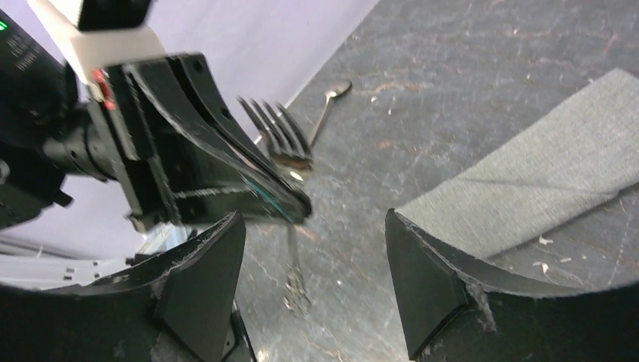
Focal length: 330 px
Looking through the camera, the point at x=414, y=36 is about 20.8 inches away.
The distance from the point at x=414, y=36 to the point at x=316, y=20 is 9.6 inches.
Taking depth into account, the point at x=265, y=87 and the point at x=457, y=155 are 18.2 inches apart.
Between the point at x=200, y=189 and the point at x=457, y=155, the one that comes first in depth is the point at x=200, y=189.
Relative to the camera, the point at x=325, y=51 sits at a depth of 26.4 inches.
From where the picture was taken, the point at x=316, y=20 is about 26.8 inches away.
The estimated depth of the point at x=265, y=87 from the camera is 28.0 inches.
